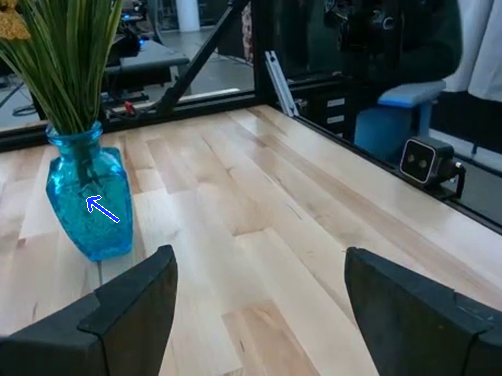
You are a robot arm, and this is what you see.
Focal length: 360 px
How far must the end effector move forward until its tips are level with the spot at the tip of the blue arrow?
~19 cm

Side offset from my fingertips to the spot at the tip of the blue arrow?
left: 14 cm

